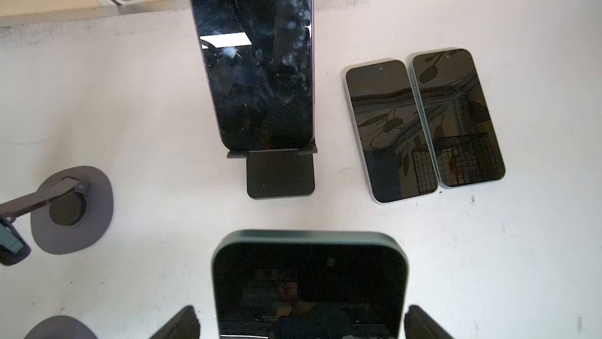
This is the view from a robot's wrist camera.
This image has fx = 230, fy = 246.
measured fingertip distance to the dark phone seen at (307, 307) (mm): 12
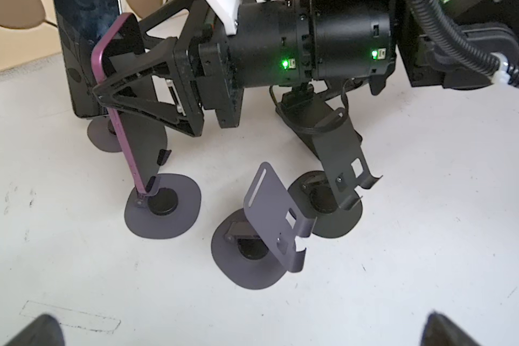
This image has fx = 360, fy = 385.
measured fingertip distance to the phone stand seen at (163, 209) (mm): 313
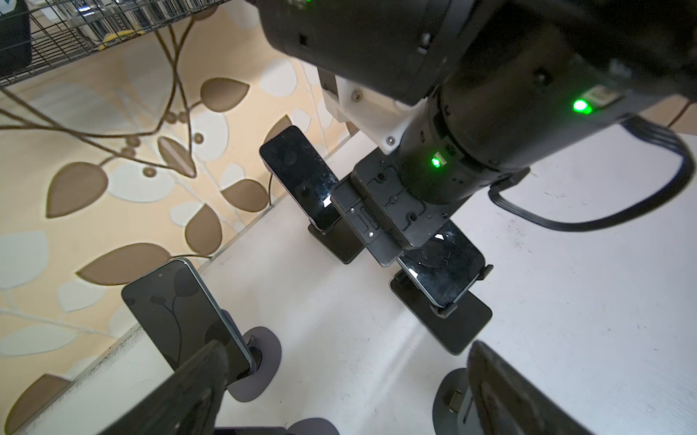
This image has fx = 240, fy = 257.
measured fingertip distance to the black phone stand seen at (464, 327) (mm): 255
